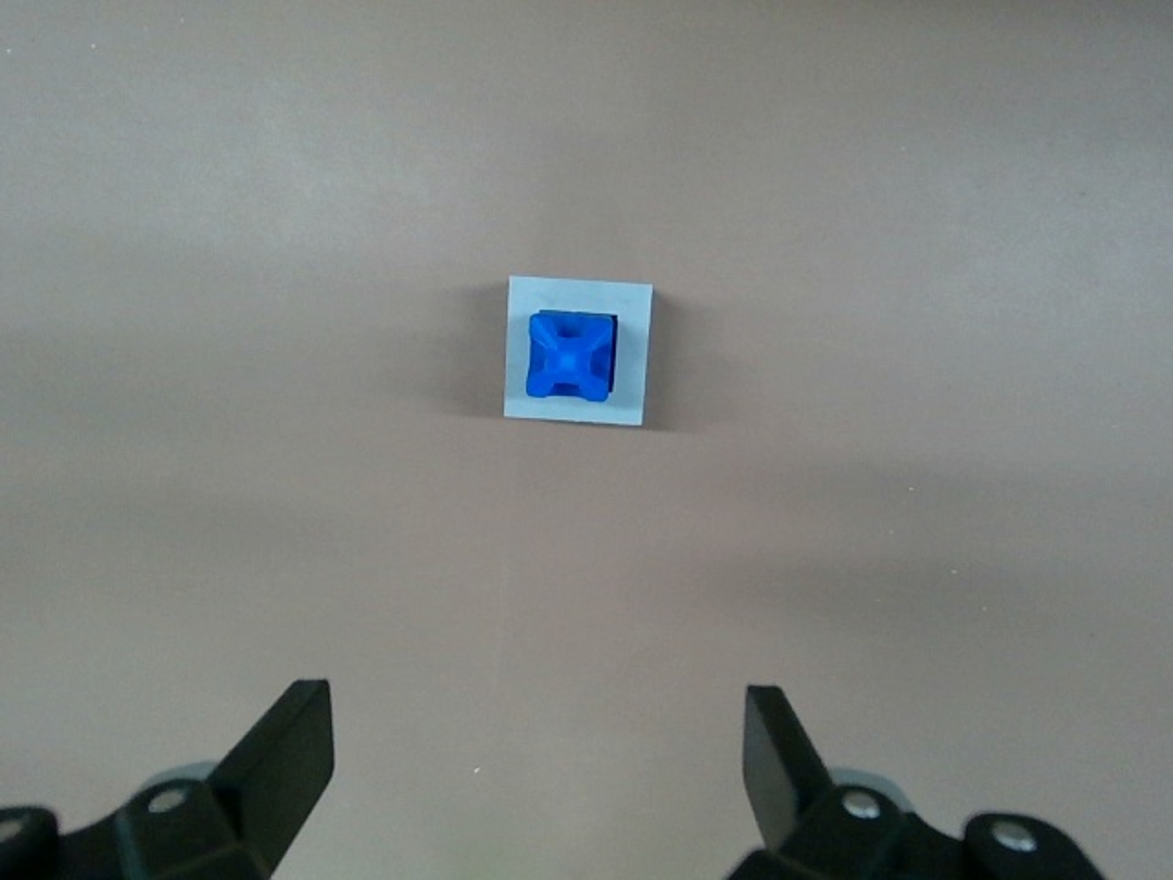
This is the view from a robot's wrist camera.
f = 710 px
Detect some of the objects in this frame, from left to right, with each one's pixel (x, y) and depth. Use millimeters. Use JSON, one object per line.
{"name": "blue plastic block", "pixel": [570, 352], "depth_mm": 400}
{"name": "light blue square box", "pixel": [631, 303], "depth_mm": 442}

